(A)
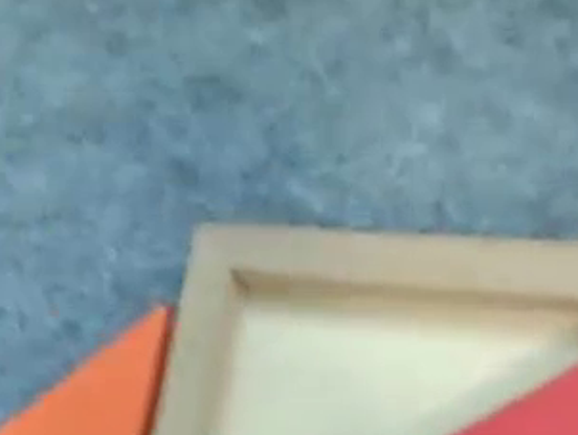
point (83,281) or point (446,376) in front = point (446,376)
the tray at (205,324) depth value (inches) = 6
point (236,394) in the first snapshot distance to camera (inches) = 6
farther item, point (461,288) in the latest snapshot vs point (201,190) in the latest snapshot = point (201,190) in the latest snapshot
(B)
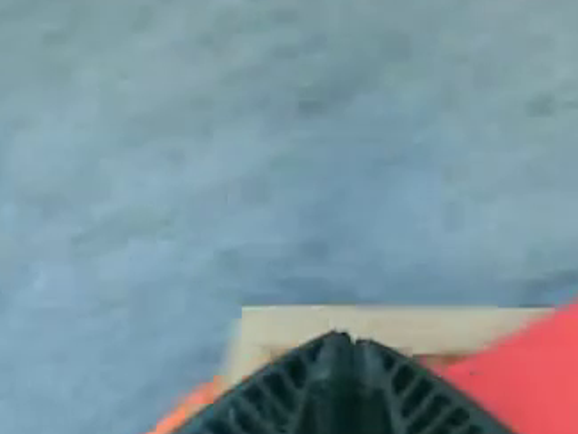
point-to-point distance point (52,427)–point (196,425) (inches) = 5
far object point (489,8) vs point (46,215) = point (46,215)
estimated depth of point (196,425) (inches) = 4
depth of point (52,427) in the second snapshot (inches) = 8
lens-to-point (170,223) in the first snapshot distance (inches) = 7
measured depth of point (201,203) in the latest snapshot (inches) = 8
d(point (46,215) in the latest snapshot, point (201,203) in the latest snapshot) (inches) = 2
